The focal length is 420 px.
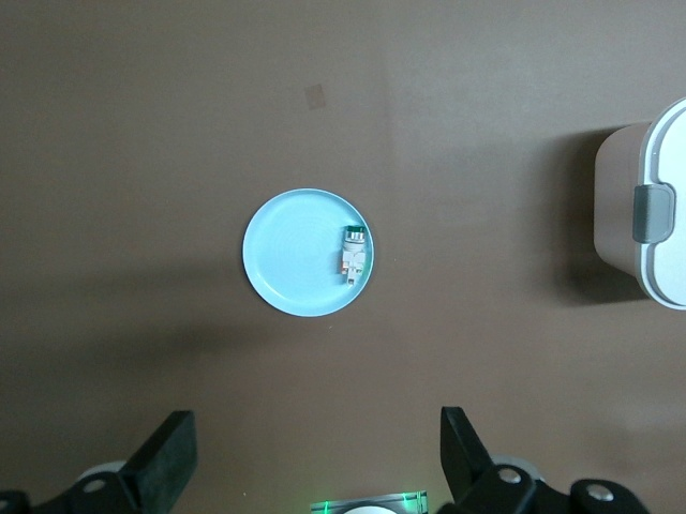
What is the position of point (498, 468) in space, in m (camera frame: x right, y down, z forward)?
(0.040, 0.055, 0.109)

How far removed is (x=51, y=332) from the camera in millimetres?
614

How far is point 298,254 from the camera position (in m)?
0.60

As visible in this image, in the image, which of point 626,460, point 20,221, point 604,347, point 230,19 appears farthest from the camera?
point 626,460

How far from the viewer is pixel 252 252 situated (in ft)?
1.94

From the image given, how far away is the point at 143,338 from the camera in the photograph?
61.9 cm

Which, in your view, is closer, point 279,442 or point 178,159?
point 178,159

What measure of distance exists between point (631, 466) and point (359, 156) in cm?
67.4

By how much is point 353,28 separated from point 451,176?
0.23 meters

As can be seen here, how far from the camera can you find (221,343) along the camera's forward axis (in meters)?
0.62

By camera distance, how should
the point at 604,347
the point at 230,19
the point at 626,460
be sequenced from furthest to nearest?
the point at 626,460
the point at 604,347
the point at 230,19

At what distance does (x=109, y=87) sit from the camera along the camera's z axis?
54.6 centimetres

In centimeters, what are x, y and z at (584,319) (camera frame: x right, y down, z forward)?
(36.3, 8.9, 62.8)

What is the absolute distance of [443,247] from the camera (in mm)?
601

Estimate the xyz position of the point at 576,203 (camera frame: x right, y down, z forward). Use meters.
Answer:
(0.329, -0.082, 0.591)

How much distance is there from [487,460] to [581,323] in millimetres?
607

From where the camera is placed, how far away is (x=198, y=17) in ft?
1.74

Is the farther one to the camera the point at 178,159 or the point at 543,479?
the point at 543,479

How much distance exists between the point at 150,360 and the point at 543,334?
1.969 feet

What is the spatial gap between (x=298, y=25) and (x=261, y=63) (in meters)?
0.07

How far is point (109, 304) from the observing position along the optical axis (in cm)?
60.7

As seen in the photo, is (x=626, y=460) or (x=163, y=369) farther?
(x=626, y=460)

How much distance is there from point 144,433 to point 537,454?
635 millimetres
